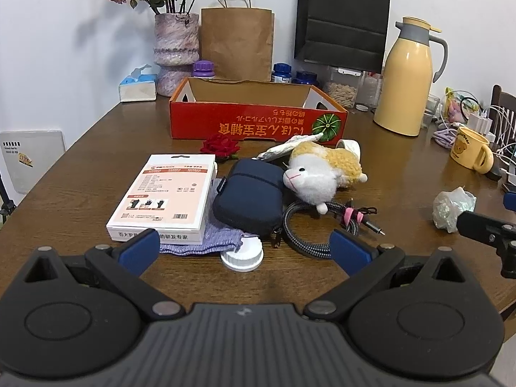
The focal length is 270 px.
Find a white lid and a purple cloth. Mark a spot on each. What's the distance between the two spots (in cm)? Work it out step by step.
White lid: pixel (247, 257), depth: about 22.8 cm
Purple cloth: pixel (220, 236), depth: about 23.7 cm
Difference in the image plane: about 3.0 cm
Depth difference = 23.7 - 22.8 = 0.9 cm
Total distance = sqrt(difference in the image plane^2 + depth difference^2) = sqrt(3.0^2 + 0.9^2) = 3.1 cm
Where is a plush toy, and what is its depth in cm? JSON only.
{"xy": [317, 170], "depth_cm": 28.5}
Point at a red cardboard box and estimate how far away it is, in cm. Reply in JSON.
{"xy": [204, 108], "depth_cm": 43.7}
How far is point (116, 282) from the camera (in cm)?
6.8
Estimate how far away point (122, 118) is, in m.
0.545
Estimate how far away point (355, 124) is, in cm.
62.9
